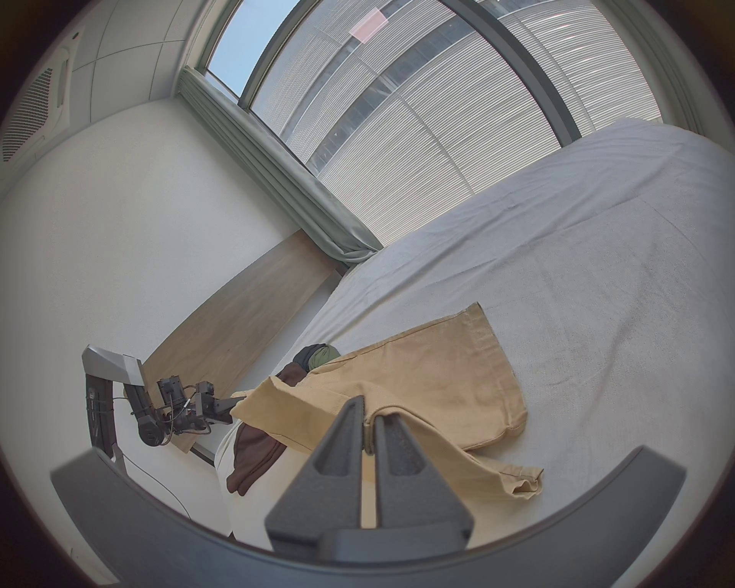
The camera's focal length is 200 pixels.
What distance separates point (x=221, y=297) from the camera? It's roughly 884mm from the lens.
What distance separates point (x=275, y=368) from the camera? It's roughly 856mm from the lens.
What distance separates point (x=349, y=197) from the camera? It's roughly 1264mm from the lens.
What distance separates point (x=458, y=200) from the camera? It's roughly 1047mm from the lens.
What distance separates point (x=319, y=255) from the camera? It's roughly 1385mm from the lens.
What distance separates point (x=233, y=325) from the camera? It's roughly 876mm from the lens.
